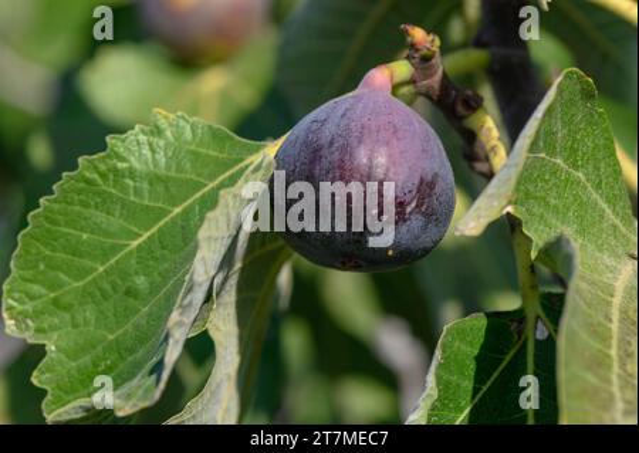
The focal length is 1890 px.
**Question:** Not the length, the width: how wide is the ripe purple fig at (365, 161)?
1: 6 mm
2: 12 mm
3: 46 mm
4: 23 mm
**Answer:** 3: 46 mm

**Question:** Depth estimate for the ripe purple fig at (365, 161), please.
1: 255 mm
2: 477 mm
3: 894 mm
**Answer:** 2: 477 mm

